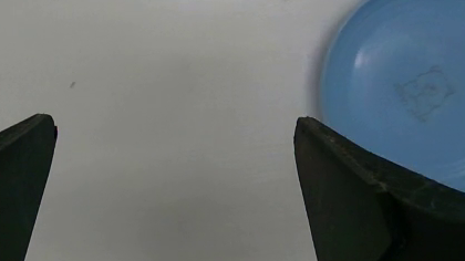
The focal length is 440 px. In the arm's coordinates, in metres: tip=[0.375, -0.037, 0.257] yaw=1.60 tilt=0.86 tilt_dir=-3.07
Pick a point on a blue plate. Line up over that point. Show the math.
Blue plate: at (435, 75)
Spot straight below the gripper: (196, 88)
Gap right in the picture ≈ 0.207 m
Gap up in the picture ≈ 0.012 m
Picture right, in the arm's axes = (cos(yaw), sin(yaw)) = (cos(1.60), sin(1.60)) = (-0.029, 1.000)
Picture up, in the arm's axes = (-sin(yaw), cos(yaw)) = (-1.000, -0.029)
Move = gap right × picture right + gap up × picture up = 0.207 × (-0.029, 1.000) + 0.012 × (-1.000, -0.029) = (-0.018, 0.207) m
Target = tip + move = (0.375, -0.037) + (-0.018, 0.207) = (0.357, 0.170) m
Length of the move = √((-0.018)² + 0.207²) = 0.208 m
Already lined up (within 0.02 m)? 0.208 ≥ 0.02, so no
